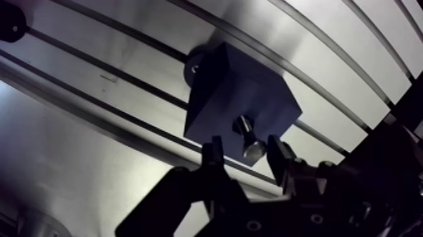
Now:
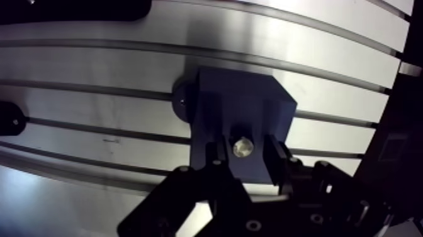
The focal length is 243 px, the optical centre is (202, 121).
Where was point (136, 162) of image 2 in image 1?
[124, 107]
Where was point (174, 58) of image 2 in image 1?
[203, 25]
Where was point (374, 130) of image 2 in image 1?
[340, 156]
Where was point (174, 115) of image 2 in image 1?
[182, 78]
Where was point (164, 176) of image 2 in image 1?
[144, 129]
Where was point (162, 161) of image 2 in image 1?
[151, 115]
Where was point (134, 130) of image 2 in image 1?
[135, 76]
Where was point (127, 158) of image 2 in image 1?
[116, 100]
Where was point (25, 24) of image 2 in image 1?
out of view
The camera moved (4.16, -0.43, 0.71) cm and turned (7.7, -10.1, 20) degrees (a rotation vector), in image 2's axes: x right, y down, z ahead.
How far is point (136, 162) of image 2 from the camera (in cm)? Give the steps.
In image 1: (124, 107)
Lens distortion: small
Without the rotation = (124, 107) rotated by (-7.7, 10.1, -20) degrees = (173, 158)
Parallax in x = 173 - 136 = 37 px
Pixels from centre = 173 - 202 = -29 px
Depth = (focal length · move right - pixels from centre · move ahead) / parallax = (243 · 4.16 - (-29) · 0.71) / 37 = (1010.88 - (-20.59)) / 37 = 1031.47 / 37 = 27.9 cm
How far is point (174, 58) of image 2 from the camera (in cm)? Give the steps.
In image 1: (203, 25)
Lens distortion: too large to triangulate
Depth ≈ 22.5 cm
